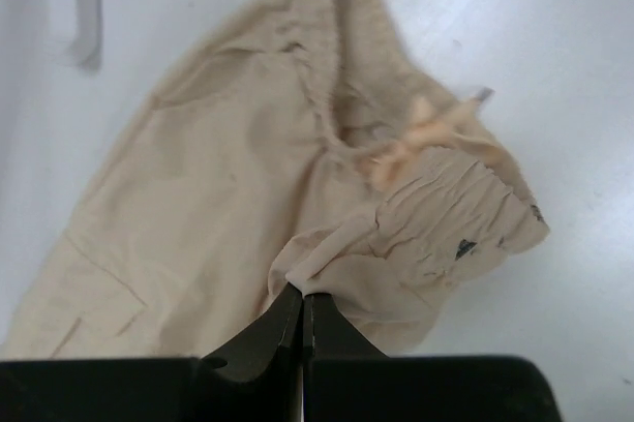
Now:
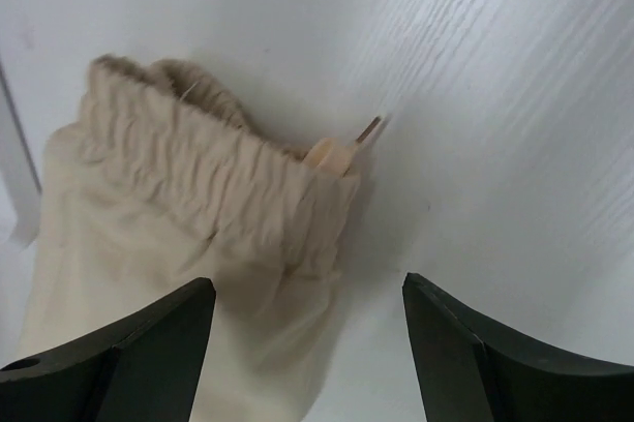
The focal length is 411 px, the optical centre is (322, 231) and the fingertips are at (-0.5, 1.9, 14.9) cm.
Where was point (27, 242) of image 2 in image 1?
[80, 61]
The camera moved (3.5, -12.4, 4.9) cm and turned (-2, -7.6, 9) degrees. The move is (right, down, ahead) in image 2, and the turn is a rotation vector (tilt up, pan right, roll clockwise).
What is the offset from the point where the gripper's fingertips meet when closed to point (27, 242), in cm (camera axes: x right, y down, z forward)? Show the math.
Match in image 1: (80, 61)
Lens distortion: small
Corrected for the turn = (80, 61) rotated by (2, 7.6, -9) degrees = (123, 90)
Shift in y = 90 - 242 = -152 px
Pixels from centre = 90 - 231 = -141 px
Depth = (focal length · move down - pixels from centre · move ahead) / shift = (411 · (-12.4) - (-141) · 4.9) / (-152) = (-5096.4 - (-690.9)) / (-152) = -4405.5 / (-152) = 29.0 cm
Right of the camera ≈ -21.2 cm
Down from the camera ≈ 0.8 cm
Offset = (right, down, depth) - fingertips = (-21.2, 0.8, 29.0) - (-0.5, 1.9, 14.9) = (-20.7, -1.1, 14.1) cm
Is that point where the fingertips would close? no
